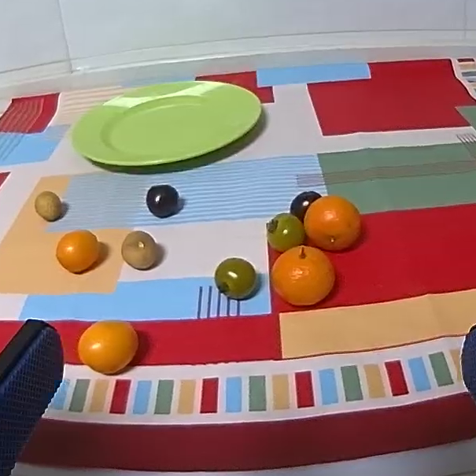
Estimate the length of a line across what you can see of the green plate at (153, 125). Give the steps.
Actual size ≈ 21.8 cm
Edges: (72, 140), (260, 106)
Apparent size = √((260 - 72)² + (140 - 106)²) = 191 px
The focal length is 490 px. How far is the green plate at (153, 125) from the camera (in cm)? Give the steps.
Depth = focal length × actual size / apparent size = 490 × 21.8 / 191 = 55.9 cm
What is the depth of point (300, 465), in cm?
21.1
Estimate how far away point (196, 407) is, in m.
0.246
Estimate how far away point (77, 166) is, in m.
0.501
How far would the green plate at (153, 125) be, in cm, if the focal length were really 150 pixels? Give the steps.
Depth = focal length × actual size / apparent size = 150 × 21.8 / 191 = 17.1 cm
